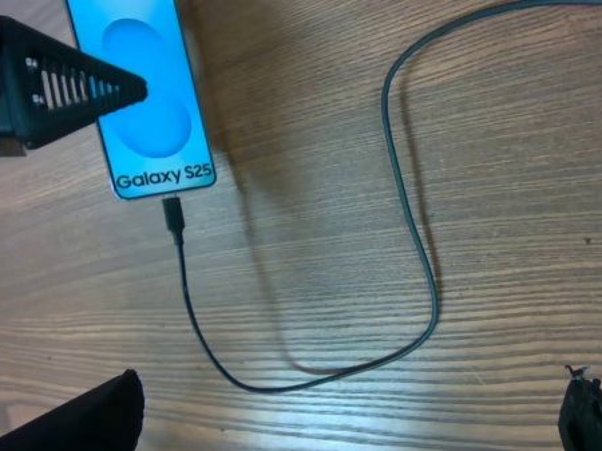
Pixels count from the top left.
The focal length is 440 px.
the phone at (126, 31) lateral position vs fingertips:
153 millimeters left
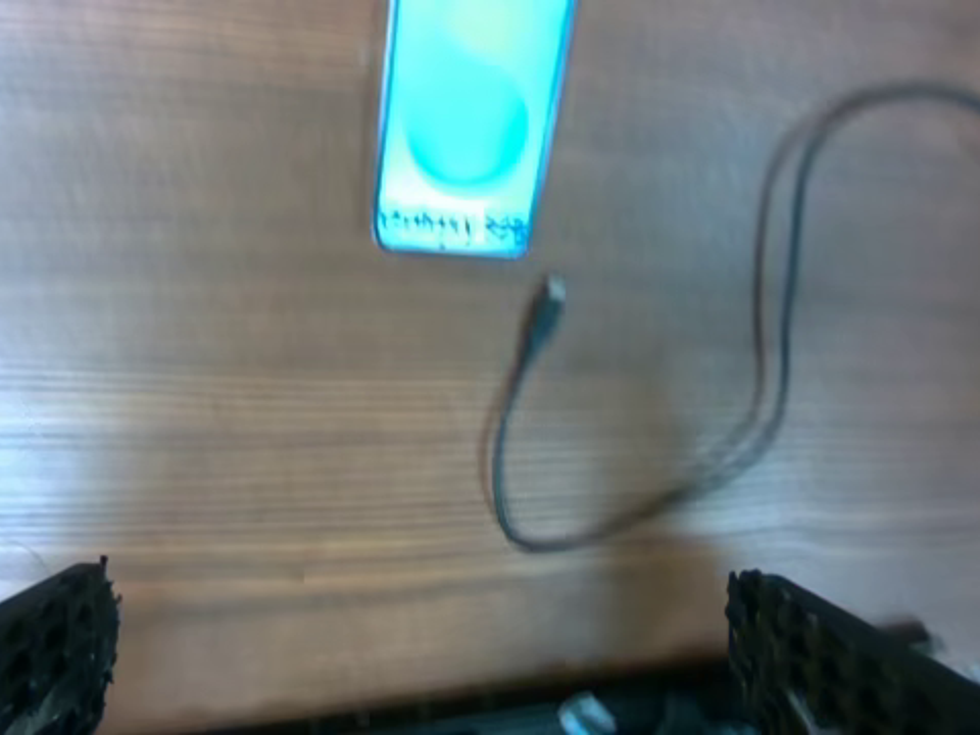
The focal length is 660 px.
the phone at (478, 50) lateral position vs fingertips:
17 millimeters right
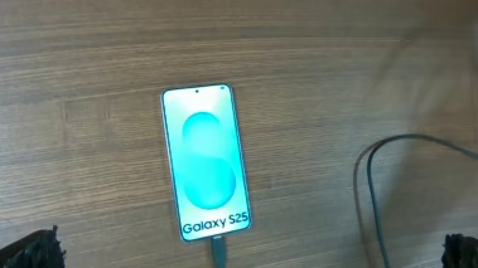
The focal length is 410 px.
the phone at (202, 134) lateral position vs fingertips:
57 millimeters left
